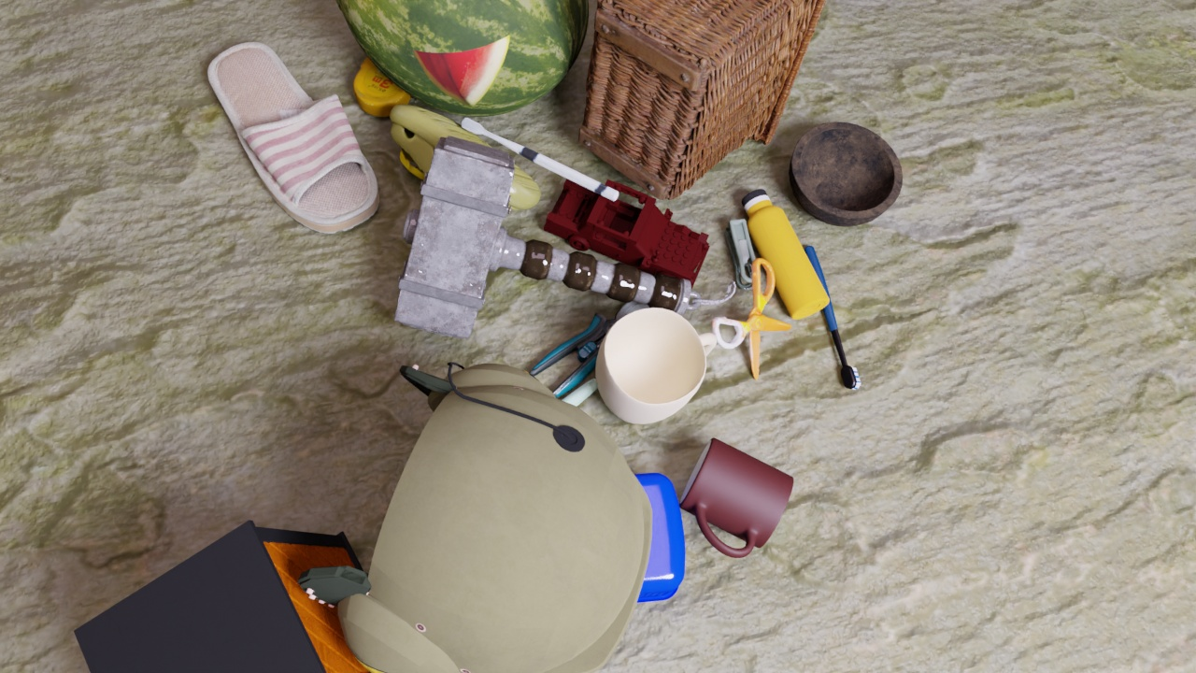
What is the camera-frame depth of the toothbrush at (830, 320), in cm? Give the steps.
Edges: (806, 245), (854, 390)
Real span across the line of sight ≈ 16.1 cm
Apparent span = √((854 − 806)² + (390 − 245)²) = 153 px
Focal length ≈ 860 px
Distance from the camera = focal length × real span / apparent span = 860 × 16.1 / 153 = 90.5 cm
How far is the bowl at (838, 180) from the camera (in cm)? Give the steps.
Edges: (789, 173), (902, 173)
Real span across the line of sight ≈ 12.5 cm
Apparent span = 902 − 789 = 113 px
Distance from the camera = focal length × real span / apparent span = 860 × 12.5 / 113 = 95.1 cm
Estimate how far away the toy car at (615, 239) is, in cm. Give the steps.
Edges: (556, 201), (707, 250)
Real span across the line of sight ≈ 16.7 cm
Apparent span = √((707 − 556)² + (250 − 201)²) = 159 px
Distance from the camera = focal length × real span / apparent span = 860 × 16.7 / 159 = 90.3 cm
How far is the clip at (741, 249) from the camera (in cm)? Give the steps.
Edges: (736, 218), (750, 288)
Real span across the line of sight ≈ 7.6 cm
Apparent span = √((750 − 736)² + (288 − 218)²) = 71 px
Distance from the camera = focal length × real span / apparent span = 860 × 7.6 / 71 = 92.1 cm
